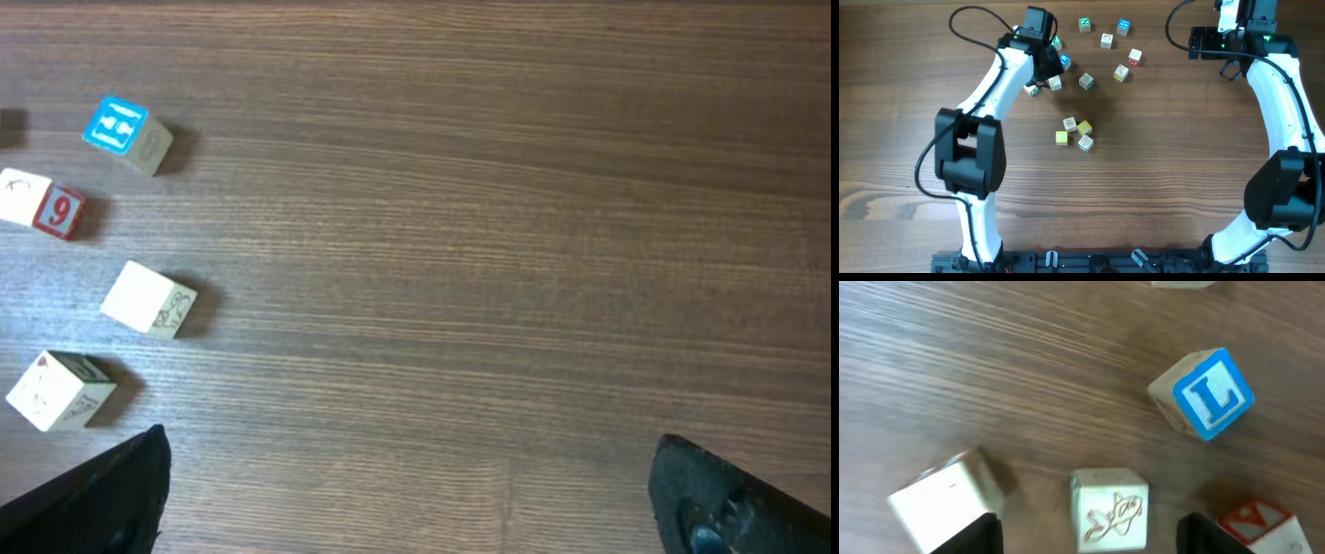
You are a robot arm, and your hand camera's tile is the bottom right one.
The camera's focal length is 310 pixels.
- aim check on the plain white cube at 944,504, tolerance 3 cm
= No
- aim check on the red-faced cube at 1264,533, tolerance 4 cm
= No
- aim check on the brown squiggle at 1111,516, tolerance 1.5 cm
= No
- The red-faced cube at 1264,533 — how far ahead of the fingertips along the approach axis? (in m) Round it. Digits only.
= 0.04
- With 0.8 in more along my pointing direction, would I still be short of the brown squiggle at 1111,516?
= Yes
